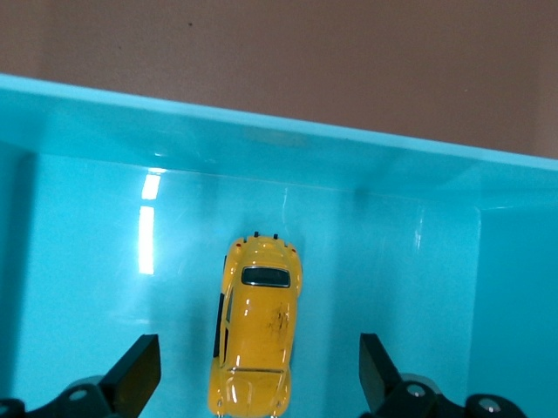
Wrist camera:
How far should I advance the hand so its fingertips are level with the yellow beetle car at pixel 262,274, in centimetres? Number only. 1.3
where's the turquoise bin at pixel 425,239 from the tool tip, lateral vertical and depth
Answer in centimetres. Number only. Use signs: + is left and up and forward. -10.7, 3.8, 6.8
Tell me whether the hand should shift up or down, as the wrist camera sees it, to point at the yellow beetle car at pixel 262,274. up
